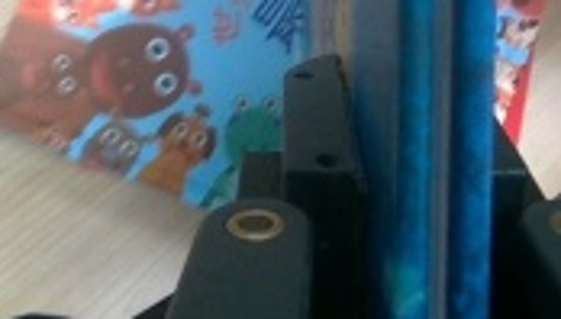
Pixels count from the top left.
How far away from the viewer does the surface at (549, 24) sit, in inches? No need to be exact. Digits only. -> 17
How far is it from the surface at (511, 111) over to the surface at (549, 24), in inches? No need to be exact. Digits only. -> 3
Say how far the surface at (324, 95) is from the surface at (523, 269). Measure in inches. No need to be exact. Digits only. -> 2
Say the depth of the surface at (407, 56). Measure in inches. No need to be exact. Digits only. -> 3
